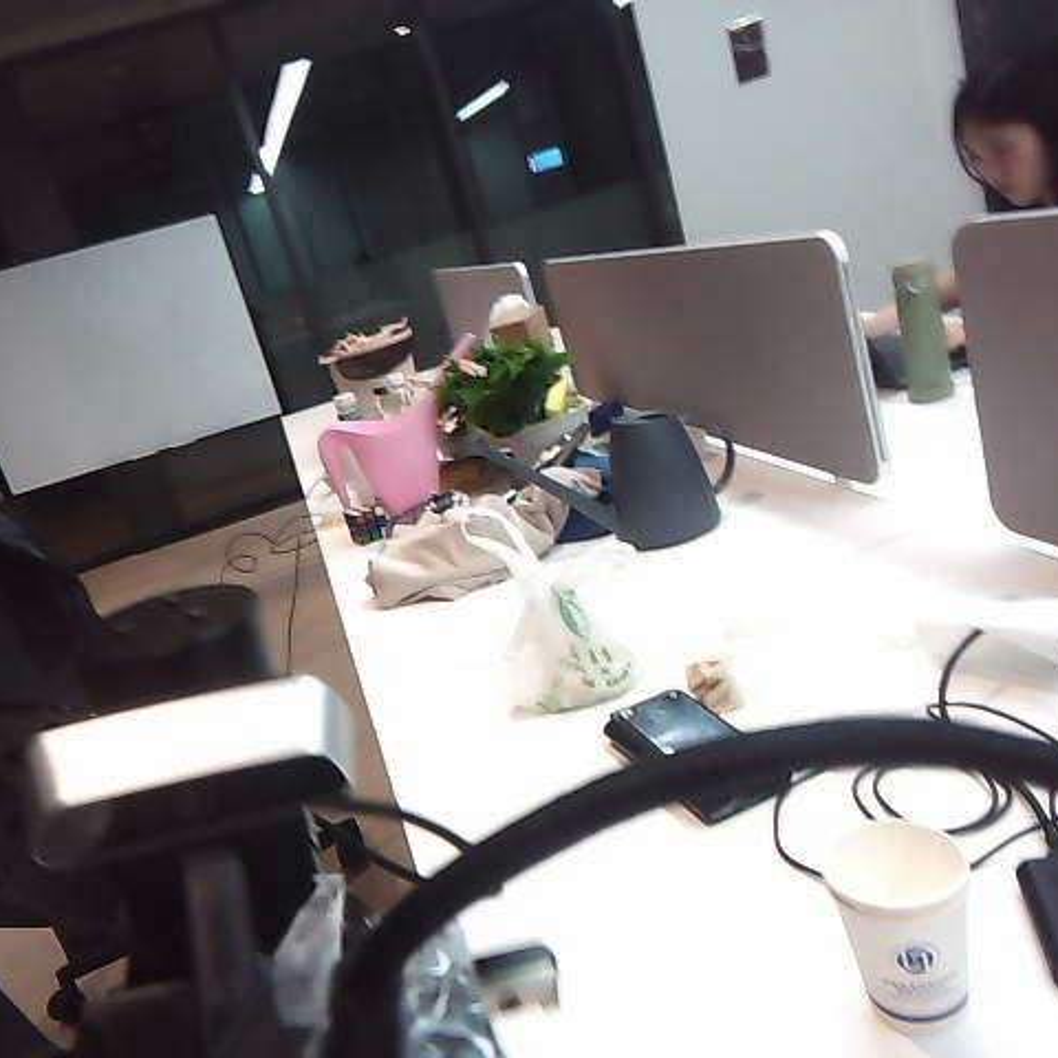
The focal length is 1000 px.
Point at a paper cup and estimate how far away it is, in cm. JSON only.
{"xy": [904, 915], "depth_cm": 51.5}
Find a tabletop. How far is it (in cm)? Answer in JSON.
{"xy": [717, 924], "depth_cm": 67.0}
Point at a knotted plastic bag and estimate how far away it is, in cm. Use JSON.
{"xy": [558, 638], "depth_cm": 100.7}
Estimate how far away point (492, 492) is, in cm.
181.0
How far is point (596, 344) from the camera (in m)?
2.106
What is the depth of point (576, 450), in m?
1.647
